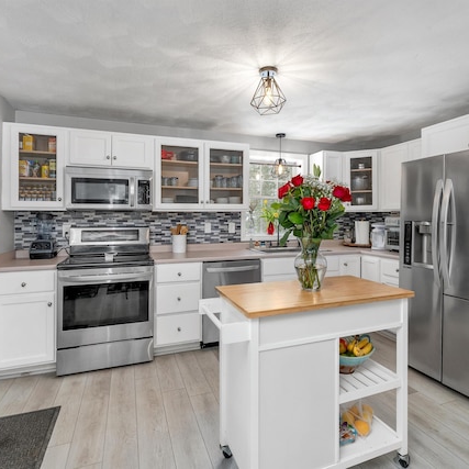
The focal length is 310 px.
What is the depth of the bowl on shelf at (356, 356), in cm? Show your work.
Endpoints: (351, 336), (351, 373)
Actual size ≈ 19.5 cm
Apparent size = 373 − 336 = 37 px
Depth = focal length × actual size ÷ apparent size = 310 × 19.5 ÷ 37 = 163.4 cm
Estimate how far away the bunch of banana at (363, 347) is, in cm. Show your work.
Endpoints: (351, 348), (373, 348)
Actual size ≈ 12.0 cm
Apparent size = 373 − 351 = 22 px
Depth = focal length × actual size ÷ apparent size = 310 × 12.0 ÷ 22 = 169.1 cm
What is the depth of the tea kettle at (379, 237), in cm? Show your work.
Endpoints: (378, 222), (378, 250)
Actual size ≈ 34.4 cm
Apparent size = 250 − 222 = 28 px
Depth = focal length × actual size ÷ apparent size = 310 × 34.4 ÷ 28 = 380.9 cm
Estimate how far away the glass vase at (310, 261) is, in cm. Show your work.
Endpoints: (310, 237), (310, 291)
Actual size ≈ 28.2 cm
Apparent size = 291 − 237 = 54 px
Depth = focal length × actual size ÷ apparent size = 310 × 28.2 ÷ 54 = 161.9 cm
